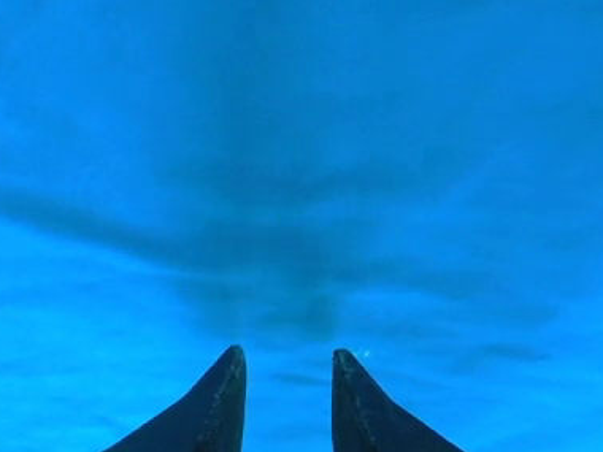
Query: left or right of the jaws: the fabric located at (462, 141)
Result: right
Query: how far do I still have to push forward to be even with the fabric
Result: 2.5 centimetres
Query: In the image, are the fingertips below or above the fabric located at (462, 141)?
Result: below
